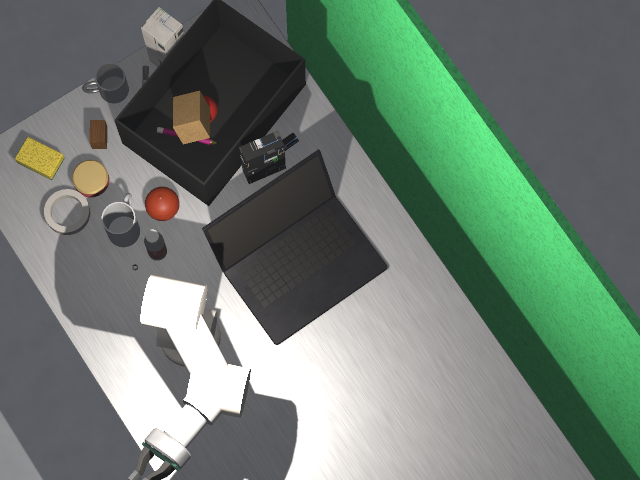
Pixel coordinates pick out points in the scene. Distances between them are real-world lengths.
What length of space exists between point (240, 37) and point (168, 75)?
8.25 inches

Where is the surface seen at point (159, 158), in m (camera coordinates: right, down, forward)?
(-0.369, -0.187, 3.988)

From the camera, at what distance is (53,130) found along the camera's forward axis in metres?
4.130

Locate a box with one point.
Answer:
[161, 35]

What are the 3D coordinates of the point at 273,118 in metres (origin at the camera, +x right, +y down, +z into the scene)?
(-0.110, -0.287, 4.090)

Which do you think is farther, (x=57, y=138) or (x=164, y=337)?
(x=57, y=138)

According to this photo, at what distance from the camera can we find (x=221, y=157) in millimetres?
4110

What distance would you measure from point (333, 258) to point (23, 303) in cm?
122.8

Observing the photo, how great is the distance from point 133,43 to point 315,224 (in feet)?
4.236

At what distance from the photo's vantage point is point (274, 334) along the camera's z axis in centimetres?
398.9

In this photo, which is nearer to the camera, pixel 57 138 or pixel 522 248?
pixel 522 248

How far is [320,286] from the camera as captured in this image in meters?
4.018

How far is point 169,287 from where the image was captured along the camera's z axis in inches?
139.97

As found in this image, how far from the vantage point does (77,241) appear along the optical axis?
4.058 m

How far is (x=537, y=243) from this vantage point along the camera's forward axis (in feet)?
12.046

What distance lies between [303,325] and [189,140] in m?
0.503

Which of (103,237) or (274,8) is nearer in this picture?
(103,237)

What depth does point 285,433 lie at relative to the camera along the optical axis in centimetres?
394.1
